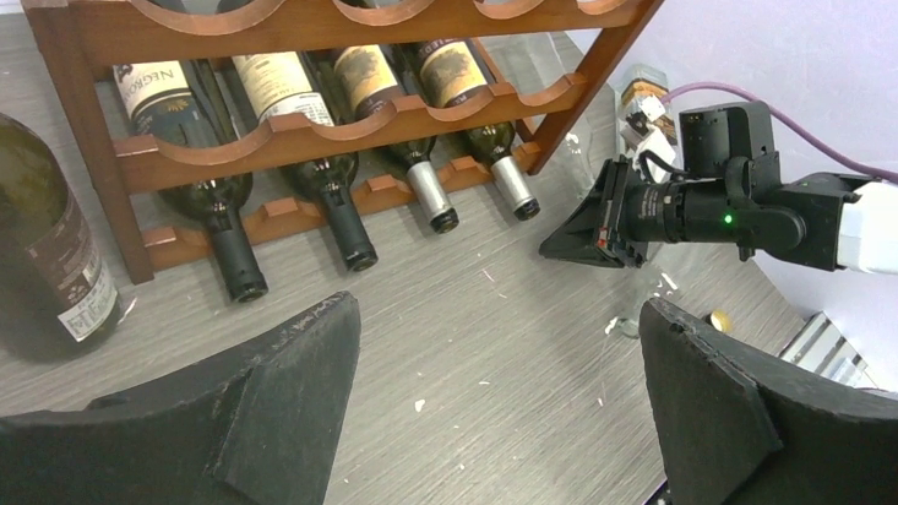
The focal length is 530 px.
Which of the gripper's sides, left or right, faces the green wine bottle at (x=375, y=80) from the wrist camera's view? left
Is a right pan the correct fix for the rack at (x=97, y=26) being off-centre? no
